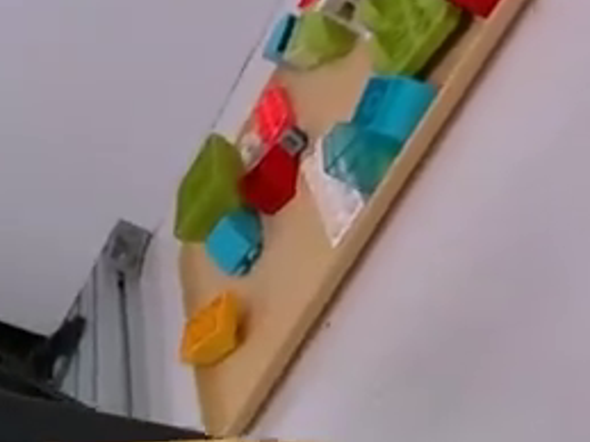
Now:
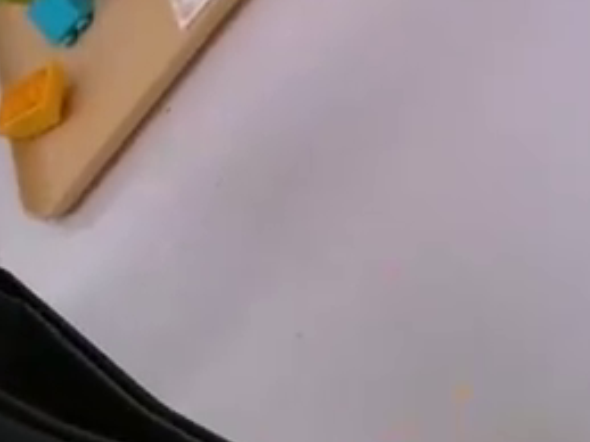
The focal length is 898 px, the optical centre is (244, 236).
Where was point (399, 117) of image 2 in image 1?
[534, 306]
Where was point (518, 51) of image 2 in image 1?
out of view
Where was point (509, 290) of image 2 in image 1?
out of view
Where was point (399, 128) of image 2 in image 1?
[535, 317]
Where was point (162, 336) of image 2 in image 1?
out of view
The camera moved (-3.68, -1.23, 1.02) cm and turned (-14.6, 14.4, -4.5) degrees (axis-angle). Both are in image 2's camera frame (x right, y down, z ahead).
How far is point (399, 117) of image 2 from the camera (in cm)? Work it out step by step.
In image 1: (534, 306)
Lens distortion: small
Corrected for the turn = (534, 306) rotated by (14.6, -14.4, 4.5) degrees = (302, 90)
Shift in x = 302 - 399 = -97 px
Pixels from centre = 302 - 244 = 58 px
Depth = (focal length · move right - pixels from centre · move ahead) / shift = (898 · (-3.68) - 58 · 1.02) / (-97) = (-3304.64 - 59.16) / (-97) = -3363.8 / (-97) = 34.7 cm
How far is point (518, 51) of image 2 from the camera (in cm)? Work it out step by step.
In image 1: out of view, so can't triangulate
Depth by eye ≈ 32.2 cm
